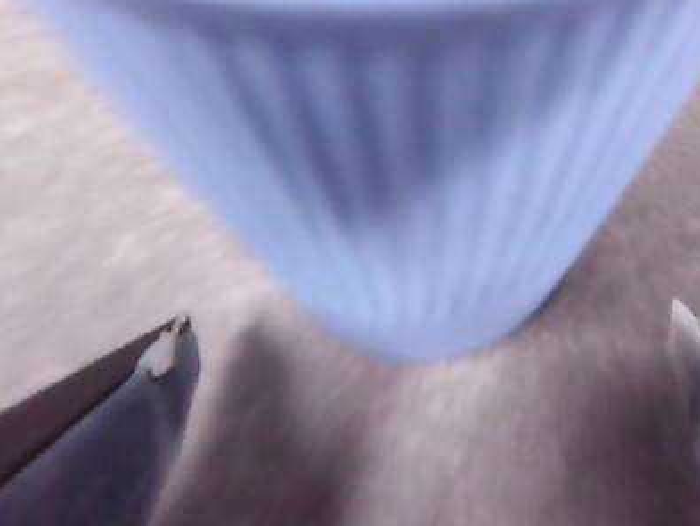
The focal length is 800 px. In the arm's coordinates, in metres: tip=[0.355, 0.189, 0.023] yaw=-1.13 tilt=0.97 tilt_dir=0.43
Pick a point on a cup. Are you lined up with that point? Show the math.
Cup: at (392, 115)
Where the gripper would land if it went straight down: (439, 338)
Offset right in the image ≈ -0.005 m
Offset up in the image ≈ -0.021 m (as if seen from straight overhead; perspective puts the point's pixel above the landing spot)
Image right, in the arm's axes = (cos(yaw), sin(yaw)) = (cos(-1.13), sin(-1.13)) = (0.427, -0.904)
Image up, in the arm's axes = (-sin(yaw), cos(yaw)) = (0.904, 0.427)
Move = offset right × image right + offset up × image up = -0.005 × (0.427, -0.904) + (-0.021) × (0.904, 0.427) = (-0.021, -0.004) m
Goal = tip + move = (0.355, 0.189) + (-0.021, -0.004) = (0.334, 0.185) m
Distance to move = √((-0.021)² + (-0.004)²) = 0.021 m
Lined up (within 0.02 m)? 0.021 ≥ 0.02, so no
